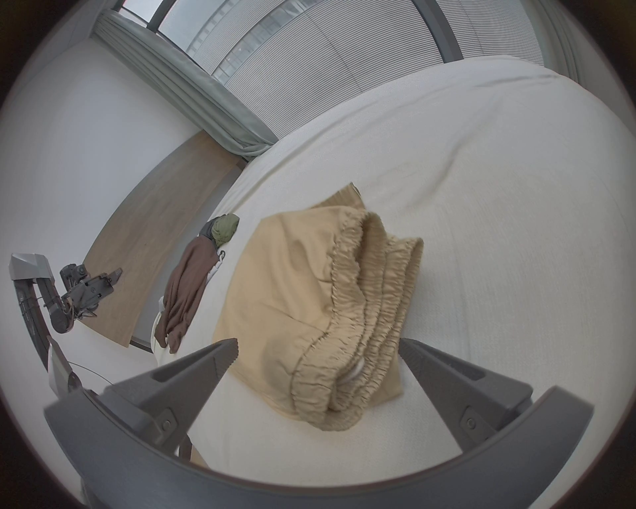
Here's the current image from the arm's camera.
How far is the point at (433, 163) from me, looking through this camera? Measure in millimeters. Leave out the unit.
177

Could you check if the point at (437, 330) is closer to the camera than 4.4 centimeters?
no

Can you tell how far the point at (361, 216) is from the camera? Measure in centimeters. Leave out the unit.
11.5

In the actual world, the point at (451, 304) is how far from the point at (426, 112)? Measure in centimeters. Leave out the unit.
37.8

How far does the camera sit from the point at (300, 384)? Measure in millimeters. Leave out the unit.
88

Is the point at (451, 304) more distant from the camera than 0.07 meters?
yes

